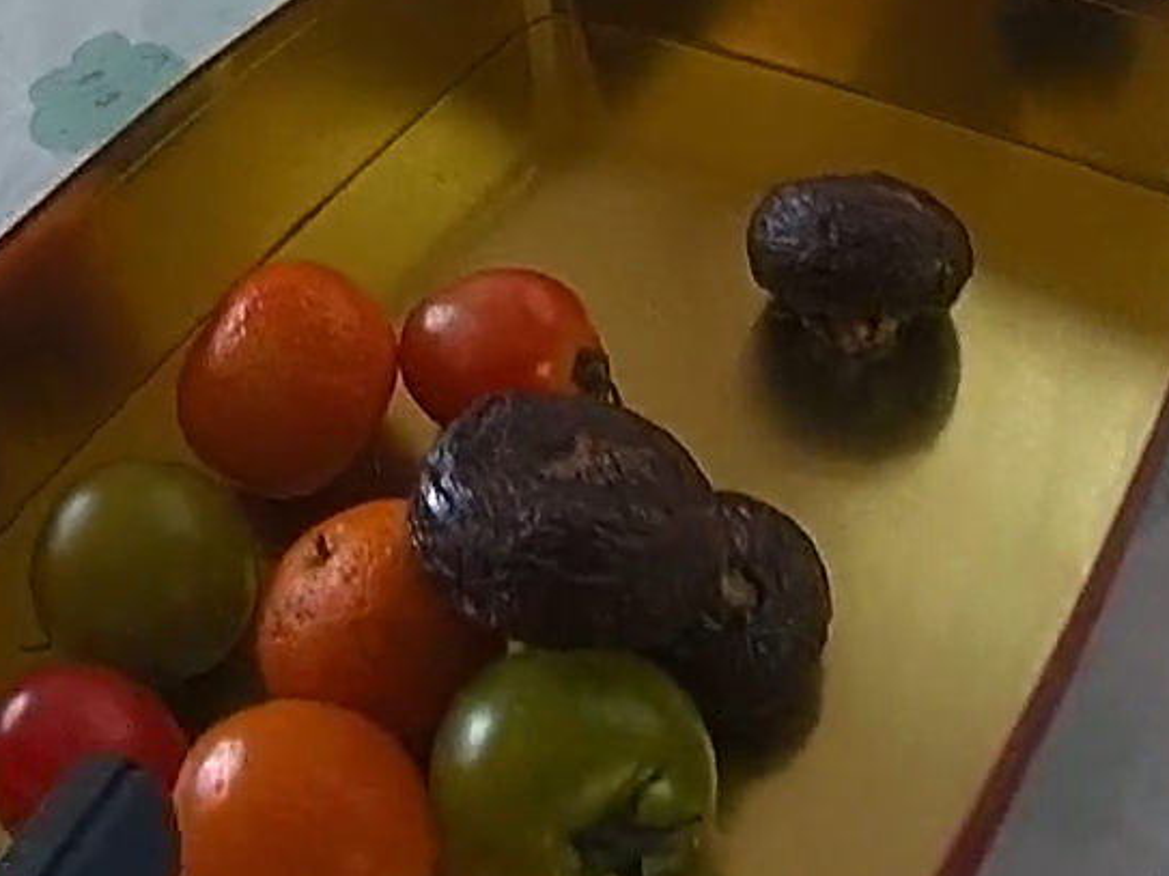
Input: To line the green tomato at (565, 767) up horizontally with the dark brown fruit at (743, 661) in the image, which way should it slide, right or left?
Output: right
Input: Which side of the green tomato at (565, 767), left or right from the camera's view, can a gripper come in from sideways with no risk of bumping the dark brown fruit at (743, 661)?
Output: left
